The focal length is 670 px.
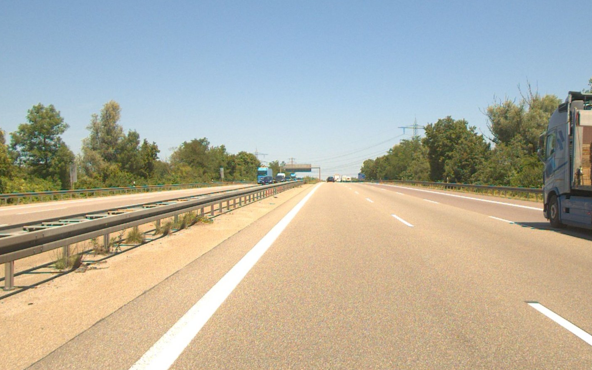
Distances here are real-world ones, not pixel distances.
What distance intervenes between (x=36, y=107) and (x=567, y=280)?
72.6 m

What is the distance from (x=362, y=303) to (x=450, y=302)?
3.49ft

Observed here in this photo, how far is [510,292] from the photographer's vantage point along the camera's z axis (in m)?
8.68

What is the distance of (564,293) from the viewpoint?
342 inches

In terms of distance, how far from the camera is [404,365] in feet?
17.5

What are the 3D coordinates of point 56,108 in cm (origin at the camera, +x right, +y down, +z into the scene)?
(-2581, -792, 7453)

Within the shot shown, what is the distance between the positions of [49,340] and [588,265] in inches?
347

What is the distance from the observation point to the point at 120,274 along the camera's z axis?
10416 mm

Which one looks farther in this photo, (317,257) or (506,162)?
(506,162)

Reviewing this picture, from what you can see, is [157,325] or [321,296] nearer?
[157,325]

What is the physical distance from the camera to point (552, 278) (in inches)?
394

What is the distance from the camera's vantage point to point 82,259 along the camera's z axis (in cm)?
1118

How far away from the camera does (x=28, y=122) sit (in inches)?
2882

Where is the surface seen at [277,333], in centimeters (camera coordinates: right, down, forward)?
(-17, 134, 646)

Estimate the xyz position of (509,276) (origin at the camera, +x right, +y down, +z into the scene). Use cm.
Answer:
(324, 133, 1005)

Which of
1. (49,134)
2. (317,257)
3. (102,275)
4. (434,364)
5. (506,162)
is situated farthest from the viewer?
(49,134)

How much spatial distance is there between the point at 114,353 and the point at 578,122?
53.3 ft

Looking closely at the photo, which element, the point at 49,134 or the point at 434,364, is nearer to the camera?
the point at 434,364

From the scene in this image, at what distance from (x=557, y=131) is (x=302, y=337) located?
1617cm

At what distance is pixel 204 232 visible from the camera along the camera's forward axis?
17486 mm

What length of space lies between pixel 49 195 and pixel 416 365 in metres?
53.8

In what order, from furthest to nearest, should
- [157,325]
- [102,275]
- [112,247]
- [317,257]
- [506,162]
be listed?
[506,162] > [112,247] > [317,257] > [102,275] > [157,325]

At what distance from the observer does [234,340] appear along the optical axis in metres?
6.20
